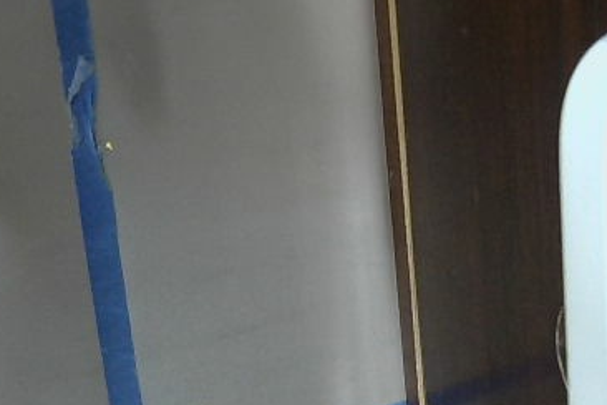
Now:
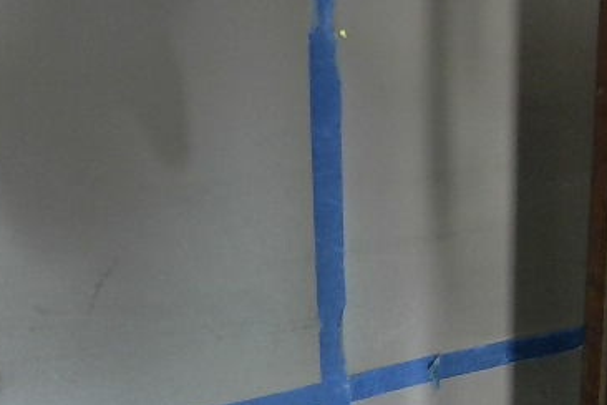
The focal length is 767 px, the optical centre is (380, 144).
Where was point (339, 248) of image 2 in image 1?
[129, 355]
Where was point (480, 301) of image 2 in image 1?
[290, 391]
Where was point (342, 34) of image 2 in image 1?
[108, 146]
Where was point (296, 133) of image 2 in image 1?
[68, 247]
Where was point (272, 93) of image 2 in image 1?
[38, 211]
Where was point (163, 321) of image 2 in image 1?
out of view
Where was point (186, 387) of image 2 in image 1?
out of view
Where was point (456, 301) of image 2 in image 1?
[264, 394]
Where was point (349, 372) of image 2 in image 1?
out of view
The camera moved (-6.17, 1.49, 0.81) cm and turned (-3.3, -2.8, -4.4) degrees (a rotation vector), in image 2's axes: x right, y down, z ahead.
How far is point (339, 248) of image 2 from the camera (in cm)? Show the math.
In image 1: (129, 355)
Lens distortion: small
With the camera's turn undone = (129, 355) rotated by (3.3, 2.8, 4.4) degrees = (160, 288)
Shift in x = 160 - 339 = -179 px
Pixels from centre = 160 - 380 = -220 px
Depth = (focal length * move right - pixels from centre * move ahead) / shift = (767 * (-6.17) - (-220) * 0.81) / (-179) = (-4732.39 - (-178.2)) / (-179) = -4554.19 / (-179) = 25.4 cm
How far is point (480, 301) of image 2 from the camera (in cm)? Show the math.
In image 1: (290, 391)
Lens distortion: small
With the camera's turn undone = (290, 391) rotated by (3.3, 2.8, 4.4) degrees = (312, 336)
Shift in x = 312 - 480 = -168 px
Pixels from centre = 312 - 380 = -68 px
Depth = (focal length * move right - pixels from centre * move ahead) / shift = (767 * (-6.17) - (-68) * 0.81) / (-168) = (-4732.39 - (-55.08)) / (-168) = -4677.31 / (-168) = 27.8 cm
